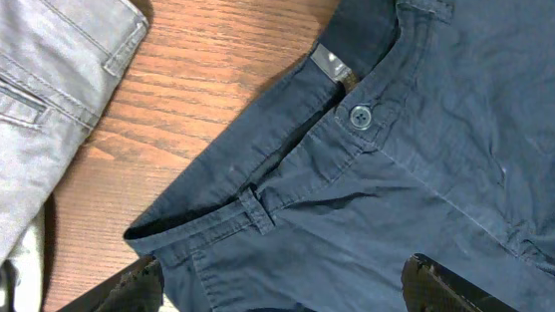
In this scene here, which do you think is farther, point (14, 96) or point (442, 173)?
point (442, 173)

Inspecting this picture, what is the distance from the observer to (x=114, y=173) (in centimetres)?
25.9

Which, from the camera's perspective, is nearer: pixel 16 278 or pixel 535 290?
pixel 16 278

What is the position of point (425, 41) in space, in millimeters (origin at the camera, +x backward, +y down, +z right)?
(-252, -90, 117)

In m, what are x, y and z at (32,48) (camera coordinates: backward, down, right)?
(-0.217, -0.072, -0.163)

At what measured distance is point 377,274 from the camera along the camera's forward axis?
26.4 centimetres

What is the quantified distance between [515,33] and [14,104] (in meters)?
0.372

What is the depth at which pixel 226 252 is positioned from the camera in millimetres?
262

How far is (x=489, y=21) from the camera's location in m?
0.253

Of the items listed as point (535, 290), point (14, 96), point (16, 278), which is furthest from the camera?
point (535, 290)

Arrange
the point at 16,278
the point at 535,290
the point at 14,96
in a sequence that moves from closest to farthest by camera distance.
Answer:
the point at 14,96 → the point at 16,278 → the point at 535,290

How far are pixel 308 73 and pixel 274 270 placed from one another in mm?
160

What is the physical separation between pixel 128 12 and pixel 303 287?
24.6 centimetres

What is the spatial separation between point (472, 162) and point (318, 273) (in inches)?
6.11

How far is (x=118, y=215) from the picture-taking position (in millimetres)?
261

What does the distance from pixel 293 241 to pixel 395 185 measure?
0.309 feet

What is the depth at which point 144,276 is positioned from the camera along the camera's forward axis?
0.280 ft

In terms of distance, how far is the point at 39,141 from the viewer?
0.220m

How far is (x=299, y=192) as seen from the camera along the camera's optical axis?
0.846ft

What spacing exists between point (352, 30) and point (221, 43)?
0.335 feet

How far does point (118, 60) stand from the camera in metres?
0.236

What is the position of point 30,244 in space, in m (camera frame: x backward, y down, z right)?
(-0.239, 0.065, -0.182)
